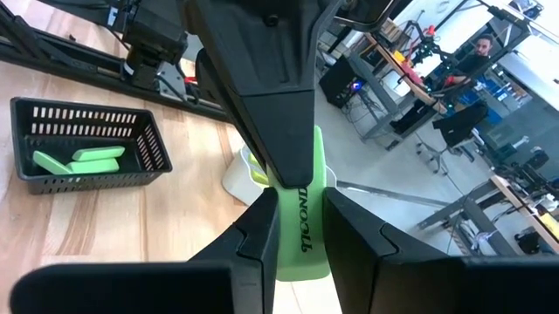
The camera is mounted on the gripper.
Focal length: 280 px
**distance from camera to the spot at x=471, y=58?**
Maybe 3550 mm.

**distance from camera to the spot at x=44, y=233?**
Maybe 293 mm.

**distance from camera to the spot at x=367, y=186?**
Maybe 2756 mm.

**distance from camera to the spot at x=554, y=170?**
Maybe 3437 mm.

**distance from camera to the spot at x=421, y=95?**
Maybe 3190 mm.

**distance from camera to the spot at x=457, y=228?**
Maybe 2726 mm.

